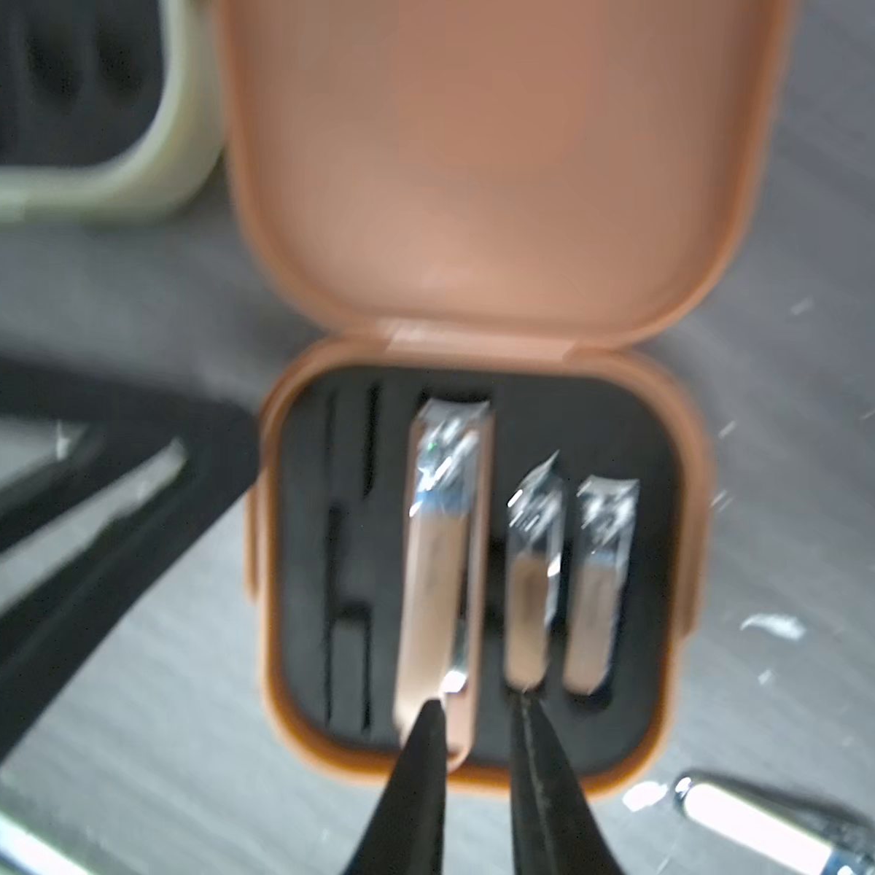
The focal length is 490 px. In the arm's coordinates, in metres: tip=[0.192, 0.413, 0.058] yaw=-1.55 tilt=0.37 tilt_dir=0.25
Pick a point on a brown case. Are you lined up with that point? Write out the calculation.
Brown case: at (494, 168)
Going straight down, the gripper lands at: (511, 643)
Error right in the image ≈ -0.004 m
Error up in the image ≈ 0.100 m
Image right, in the arm's axes = (cos(yaw), sin(yaw)) = (cos(-1.55), sin(-1.55)) = (0.021, -1.000)
Image up, in the arm's axes = (-sin(yaw), cos(yaw)) = (1.000, 0.021)
Move = error right × image right + error up × image up = -0.004 × (0.021, -1.000) + 0.100 × (1.000, 0.021) = (0.100, 0.006) m
Target = tip + move = (0.192, 0.413) + (0.100, 0.006) = (0.292, 0.419) m
Distance to move = √(0.100² + 0.006²) = 0.100 m
Lined up (within 0.02 m)? 0.100 ≥ 0.02, so no
